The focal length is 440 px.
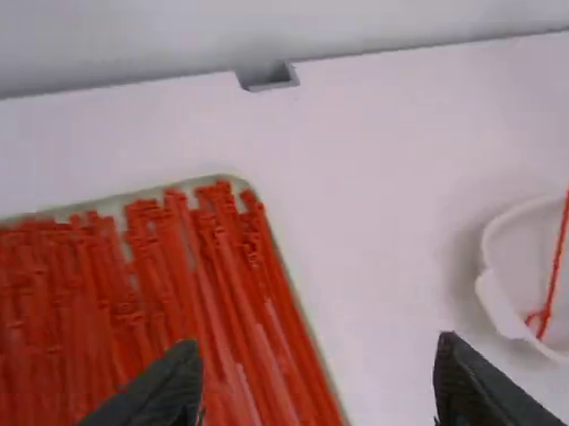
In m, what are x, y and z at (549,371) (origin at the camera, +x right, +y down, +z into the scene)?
(0.245, 0.147, 0.393)

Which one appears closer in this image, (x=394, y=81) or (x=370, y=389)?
(x=370, y=389)

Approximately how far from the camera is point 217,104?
1.453ft

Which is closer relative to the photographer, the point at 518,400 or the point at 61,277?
the point at 518,400

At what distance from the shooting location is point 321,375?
1.114 ft

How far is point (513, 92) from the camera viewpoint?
0.564 metres

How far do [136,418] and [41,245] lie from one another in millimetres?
312

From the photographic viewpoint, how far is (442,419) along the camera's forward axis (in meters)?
0.087

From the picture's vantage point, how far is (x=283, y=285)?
1.188 feet

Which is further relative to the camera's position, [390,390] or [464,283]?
[464,283]

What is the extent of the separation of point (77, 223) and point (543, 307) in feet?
1.406

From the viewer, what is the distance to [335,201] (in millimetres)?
423

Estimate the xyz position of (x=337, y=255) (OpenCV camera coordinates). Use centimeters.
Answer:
(4.8, 3.9, 39.8)

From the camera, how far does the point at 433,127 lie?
0.499 m

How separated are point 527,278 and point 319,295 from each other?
223 millimetres

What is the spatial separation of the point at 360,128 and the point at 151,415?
43.4 centimetres

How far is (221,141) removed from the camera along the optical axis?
1.391ft

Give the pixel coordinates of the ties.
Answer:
(115,296)
